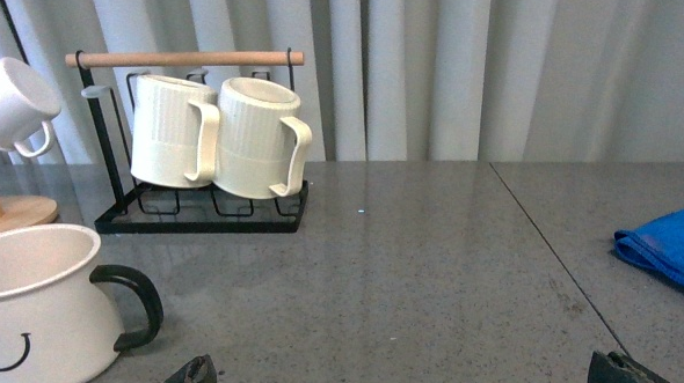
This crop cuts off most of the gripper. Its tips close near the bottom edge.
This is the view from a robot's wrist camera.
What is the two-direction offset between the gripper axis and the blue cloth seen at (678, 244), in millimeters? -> The alignment correction needed for the blue cloth seen at (678, 244) in gripper coordinates is 296 millimetres to the right and 129 millimetres down.
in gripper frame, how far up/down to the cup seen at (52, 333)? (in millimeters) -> The up/down offset of the cup seen at (52, 333) from the tool axis, in the tool frame, is 107 millimetres down.
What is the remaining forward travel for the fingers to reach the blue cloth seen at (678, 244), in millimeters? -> 301 millimetres from the fingertips.
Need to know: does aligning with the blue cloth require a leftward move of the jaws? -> no
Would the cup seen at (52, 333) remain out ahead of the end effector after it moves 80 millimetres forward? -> yes
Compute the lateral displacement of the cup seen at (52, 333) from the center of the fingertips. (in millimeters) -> For the cup seen at (52, 333): 189 millimetres to the left.
